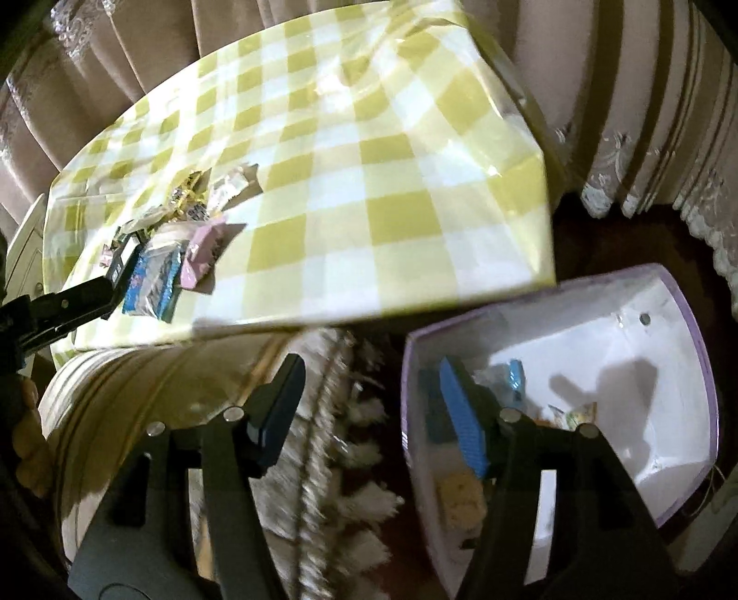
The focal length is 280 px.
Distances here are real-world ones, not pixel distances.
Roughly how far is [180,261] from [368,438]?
0.242 metres

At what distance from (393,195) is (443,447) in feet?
0.809

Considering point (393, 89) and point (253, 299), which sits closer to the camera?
point (253, 299)

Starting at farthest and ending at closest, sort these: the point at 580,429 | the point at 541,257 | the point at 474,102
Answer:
the point at 474,102
the point at 541,257
the point at 580,429

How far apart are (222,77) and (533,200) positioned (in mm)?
637

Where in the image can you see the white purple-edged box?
(664, 296)

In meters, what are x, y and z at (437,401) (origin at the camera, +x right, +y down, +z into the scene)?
(0.065, 0.108, 0.265)

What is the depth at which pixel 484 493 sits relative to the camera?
8.08 inches

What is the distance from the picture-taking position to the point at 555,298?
0.209m

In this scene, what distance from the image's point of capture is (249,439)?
6.9cm

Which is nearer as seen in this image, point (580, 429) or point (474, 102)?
point (580, 429)

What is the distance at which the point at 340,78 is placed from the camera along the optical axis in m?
0.371

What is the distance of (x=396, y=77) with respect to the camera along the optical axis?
0.292 meters

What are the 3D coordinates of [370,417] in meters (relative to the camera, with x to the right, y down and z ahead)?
(-0.002, 0.083, 0.177)

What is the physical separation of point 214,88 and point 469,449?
2.298 feet

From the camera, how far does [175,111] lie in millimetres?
436

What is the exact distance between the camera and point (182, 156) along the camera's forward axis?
0.416 metres

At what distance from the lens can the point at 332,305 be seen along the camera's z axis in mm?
204
